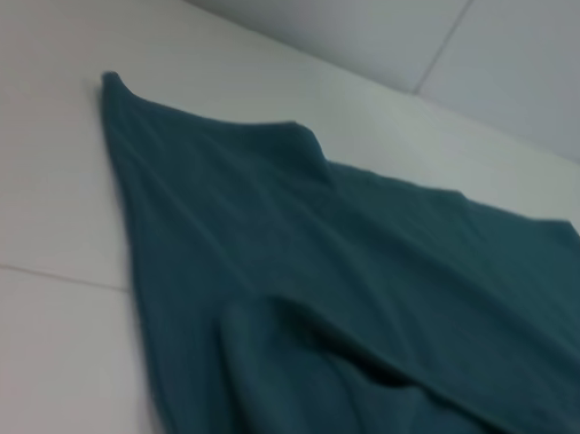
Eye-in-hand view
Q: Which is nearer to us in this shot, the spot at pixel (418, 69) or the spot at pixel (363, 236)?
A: The spot at pixel (363, 236).
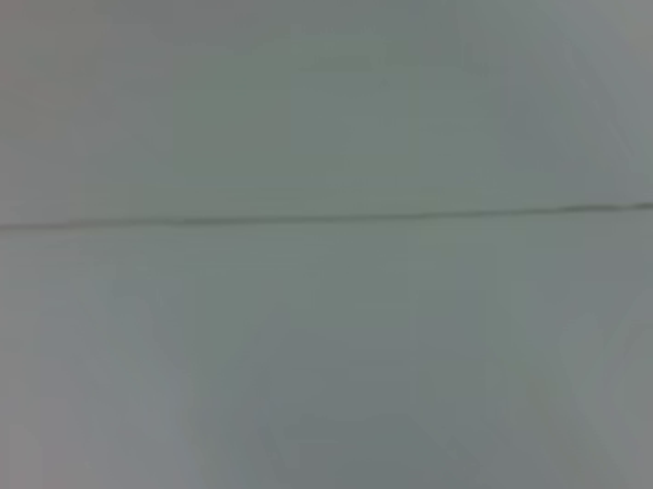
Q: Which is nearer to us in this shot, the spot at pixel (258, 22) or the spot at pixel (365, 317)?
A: The spot at pixel (365, 317).
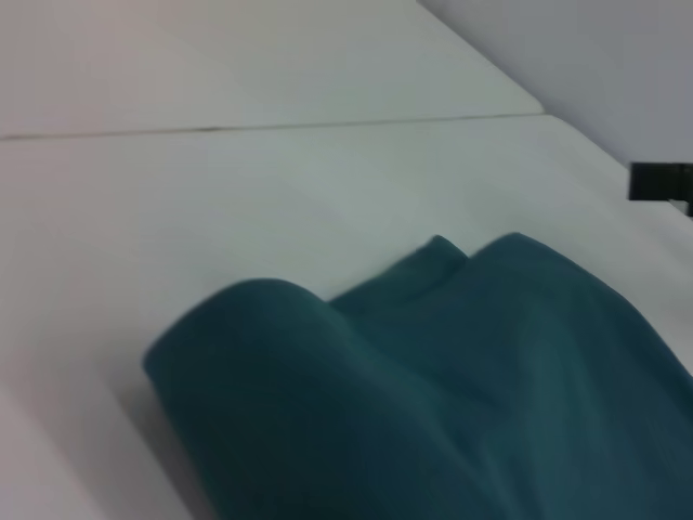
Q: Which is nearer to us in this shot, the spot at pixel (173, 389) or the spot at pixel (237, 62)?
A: The spot at pixel (173, 389).
